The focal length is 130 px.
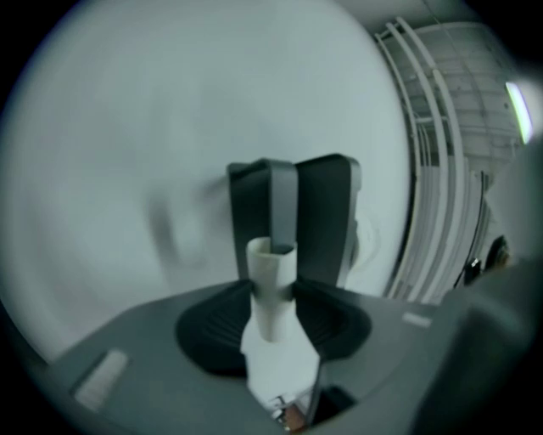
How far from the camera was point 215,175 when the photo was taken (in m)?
0.128

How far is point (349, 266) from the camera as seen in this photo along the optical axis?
114mm

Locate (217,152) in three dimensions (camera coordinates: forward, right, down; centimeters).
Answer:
(12.4, -6.0, -7.0)

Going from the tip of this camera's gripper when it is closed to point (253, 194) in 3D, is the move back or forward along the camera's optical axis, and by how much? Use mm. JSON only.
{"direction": "forward", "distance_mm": 32}

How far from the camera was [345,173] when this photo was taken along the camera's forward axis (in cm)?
9.4

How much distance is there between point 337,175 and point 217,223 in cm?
13.2

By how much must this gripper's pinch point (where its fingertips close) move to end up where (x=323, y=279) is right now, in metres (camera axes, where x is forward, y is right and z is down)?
(0.024, 0.050, 0.020)

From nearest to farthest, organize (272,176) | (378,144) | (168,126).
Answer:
(272,176)
(168,126)
(378,144)

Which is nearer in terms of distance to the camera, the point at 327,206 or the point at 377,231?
the point at 327,206

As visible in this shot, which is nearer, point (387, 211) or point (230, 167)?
point (230, 167)

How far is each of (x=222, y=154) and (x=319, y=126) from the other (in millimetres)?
170

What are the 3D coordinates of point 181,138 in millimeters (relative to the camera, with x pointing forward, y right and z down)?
(103, -94, -80)

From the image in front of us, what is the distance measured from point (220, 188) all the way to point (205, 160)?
3.4cm

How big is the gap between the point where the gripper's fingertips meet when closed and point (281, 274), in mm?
31

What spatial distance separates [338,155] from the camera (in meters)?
0.098

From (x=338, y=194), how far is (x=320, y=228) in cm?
3.9

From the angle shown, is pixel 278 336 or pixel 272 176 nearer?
pixel 272 176

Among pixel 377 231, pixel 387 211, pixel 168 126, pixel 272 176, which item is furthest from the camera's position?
pixel 387 211

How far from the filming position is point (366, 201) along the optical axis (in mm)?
310

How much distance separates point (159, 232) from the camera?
109 mm

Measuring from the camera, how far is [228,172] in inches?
5.10

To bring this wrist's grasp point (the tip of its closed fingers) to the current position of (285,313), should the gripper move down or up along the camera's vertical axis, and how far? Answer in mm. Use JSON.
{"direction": "down", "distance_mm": 29}

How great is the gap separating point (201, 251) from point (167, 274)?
5.3 centimetres

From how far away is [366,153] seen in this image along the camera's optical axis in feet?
0.918

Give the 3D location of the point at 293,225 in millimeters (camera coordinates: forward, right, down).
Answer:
(83, 13, 6)

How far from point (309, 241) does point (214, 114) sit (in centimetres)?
18.0

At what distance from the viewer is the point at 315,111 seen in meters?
0.176
